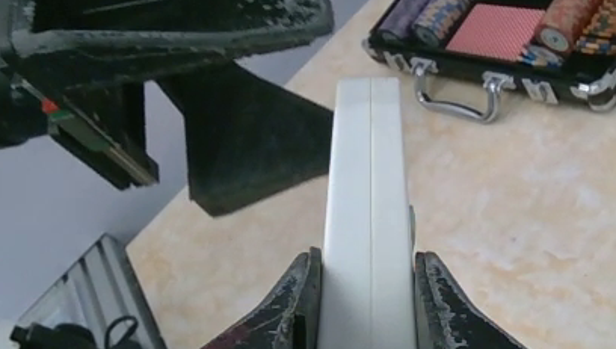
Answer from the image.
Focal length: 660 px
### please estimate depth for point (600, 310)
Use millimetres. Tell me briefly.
Point (600, 310) sits about 416 mm away.

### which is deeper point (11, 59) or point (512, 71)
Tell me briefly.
It's point (512, 71).

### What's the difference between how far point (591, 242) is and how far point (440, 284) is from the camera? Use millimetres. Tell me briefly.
330 mm farther.

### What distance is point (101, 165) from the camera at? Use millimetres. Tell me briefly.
It's 236 mm away.

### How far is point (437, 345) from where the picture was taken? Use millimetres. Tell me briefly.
I'd estimate 93 mm.

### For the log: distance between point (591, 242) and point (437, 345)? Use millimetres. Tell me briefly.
~403 mm

